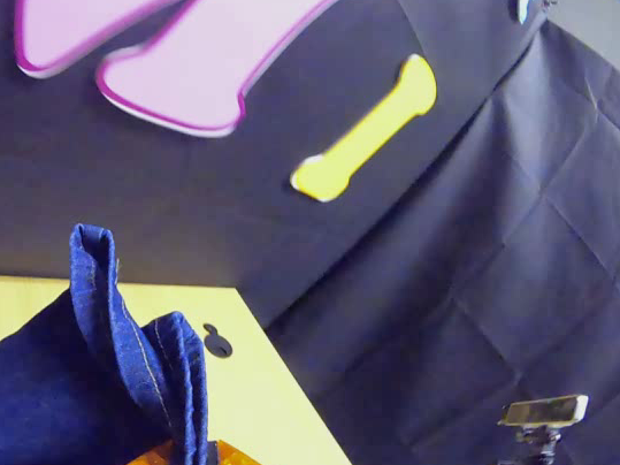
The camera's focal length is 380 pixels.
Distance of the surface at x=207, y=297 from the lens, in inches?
22.3in

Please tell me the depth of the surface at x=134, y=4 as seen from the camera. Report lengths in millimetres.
171mm

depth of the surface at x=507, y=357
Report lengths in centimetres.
65.6cm

